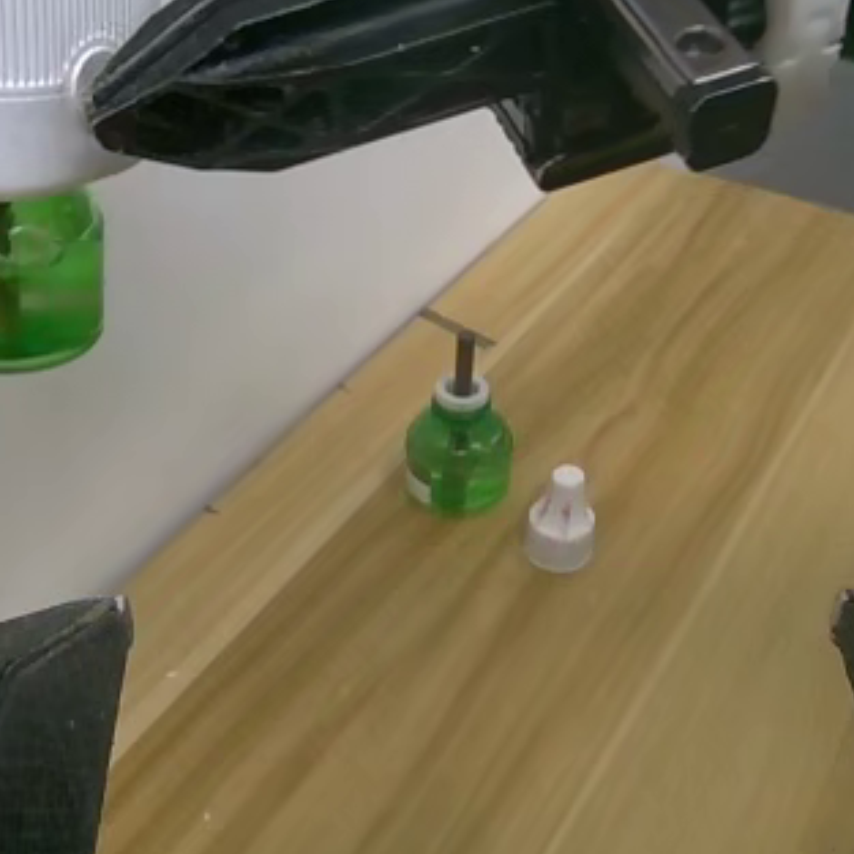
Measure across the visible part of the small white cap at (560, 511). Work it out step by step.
Real span ≈ 4.2 cm
Edges: (560, 467), (560, 571)
Span in the image = 571 − 467 = 104 px
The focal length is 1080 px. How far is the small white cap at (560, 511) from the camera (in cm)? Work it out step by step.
Depth = focal length × real span / span in the image = 1080 × 4.2 / 104 = 43.6 cm
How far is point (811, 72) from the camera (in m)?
0.196
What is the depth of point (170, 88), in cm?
16.1
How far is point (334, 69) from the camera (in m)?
0.166
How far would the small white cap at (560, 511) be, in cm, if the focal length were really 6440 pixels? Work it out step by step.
Depth = focal length × real span / span in the image = 6440 × 4.2 / 104 = 260.1 cm
